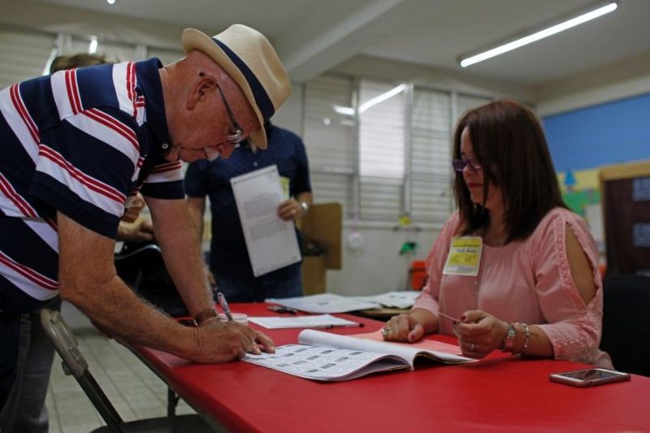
Along the camera's viewing axis, the white paper on clipboard @ (265, 221) is 2.60 m out.
The camera is separated from the straw fedora hat by 1.51 m.
In the comparison between pixel (448, 303) and the cold shoulder sleeve @ (562, 288), the closer to the camera is the cold shoulder sleeve @ (562, 288).
Judging by eye, the eyeglasses @ (237, 128) are 1.54 m from the camera.
The distance of the white paper on clipboard @ (265, 221) from the straw fedora hat @ (246, 68) is about 1.13 m.
The distance between the lens and the open booklet is 1.48 m.
The distance from the camera to the smartphone @ (589, 377) is 1.38 m.
